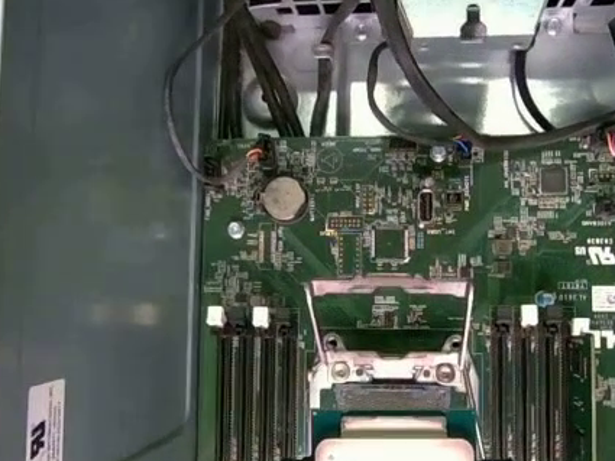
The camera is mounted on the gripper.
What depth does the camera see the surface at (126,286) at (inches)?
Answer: 8.3
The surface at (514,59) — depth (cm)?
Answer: 27.0
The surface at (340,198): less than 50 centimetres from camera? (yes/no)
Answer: yes
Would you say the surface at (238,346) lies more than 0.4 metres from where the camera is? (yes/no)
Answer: no
